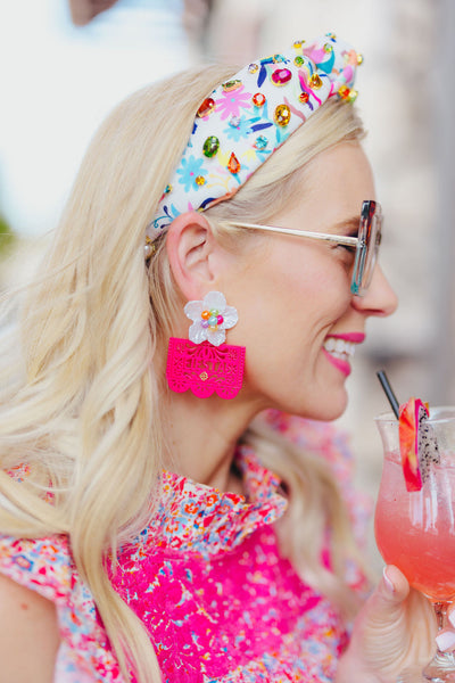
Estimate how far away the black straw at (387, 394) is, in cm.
82.6
